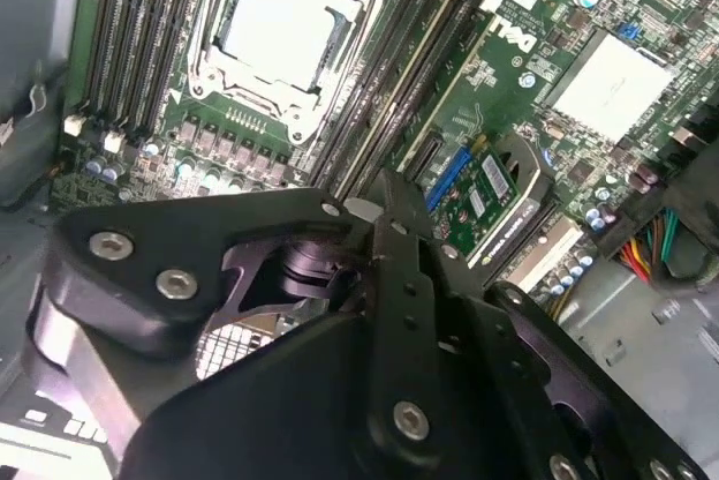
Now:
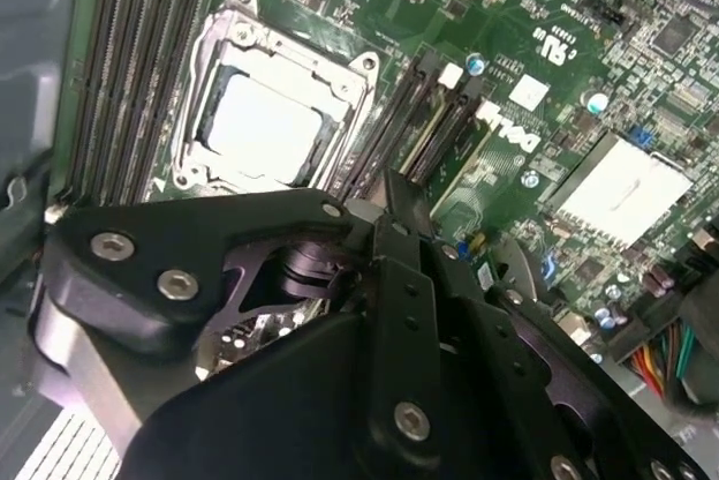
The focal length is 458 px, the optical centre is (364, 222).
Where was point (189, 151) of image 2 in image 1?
[206, 58]
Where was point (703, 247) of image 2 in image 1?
[683, 142]
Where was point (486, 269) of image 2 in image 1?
[490, 160]
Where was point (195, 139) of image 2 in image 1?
[212, 44]
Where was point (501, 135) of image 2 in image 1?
[501, 35]
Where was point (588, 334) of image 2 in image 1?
[580, 232]
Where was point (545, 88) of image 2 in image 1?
out of view
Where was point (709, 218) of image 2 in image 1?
[688, 116]
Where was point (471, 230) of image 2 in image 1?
[473, 134]
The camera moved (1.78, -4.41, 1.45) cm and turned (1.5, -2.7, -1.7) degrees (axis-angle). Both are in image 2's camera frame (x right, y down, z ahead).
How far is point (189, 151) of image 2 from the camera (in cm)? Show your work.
Match in image 1: (206, 58)
Lens distortion: small
Without the rotation = (206, 58) rotated by (-1.5, 2.7, 1.7) degrees = (236, 70)
Parallax in y = 70 - 151 = -81 px
Pixels from centre = 70 - 222 = -152 px
Depth = (focal length * move down - pixels from centre * move ahead) / parallax = (458 * (-4.41) - (-152) * 1.45) / (-81) = (-2019.78 - (-220.4)) / (-81) = -1799.38 / (-81) = 22.2 cm
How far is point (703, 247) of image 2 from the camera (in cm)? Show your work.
Match in image 1: (683, 142)
Lens distortion: small
Without the rotation = (683, 142) rotated by (-1.5, 2.7, 1.7) degrees = (717, 162)
Parallax in y = 162 - 247 = -85 px
Pixels from centre = 162 - 222 = -60 px
Depth = (focal length * move down - pixels from centre * move ahead) / parallax = (458 * (-4.41) - (-60) * 1.45) / (-85) = (-2019.78 - (-87)) / (-85) = -1932.78 / (-85) = 22.7 cm
